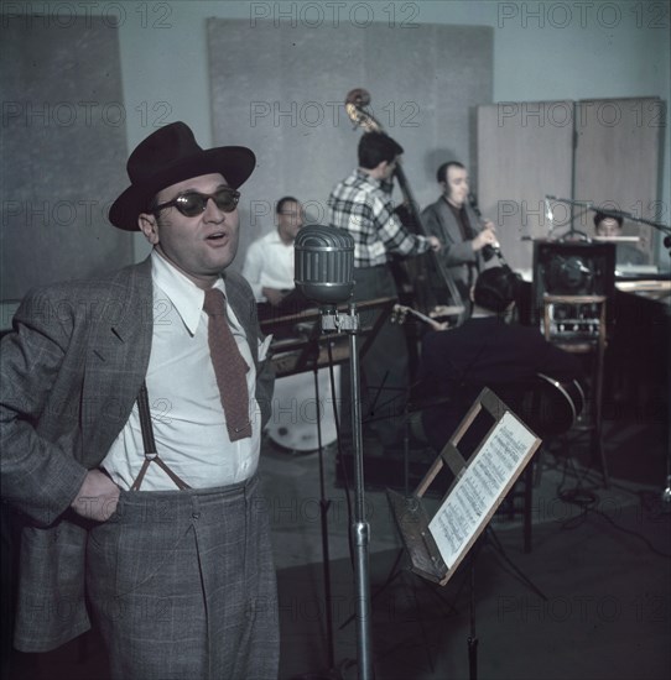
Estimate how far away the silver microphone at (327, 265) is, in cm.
178.7
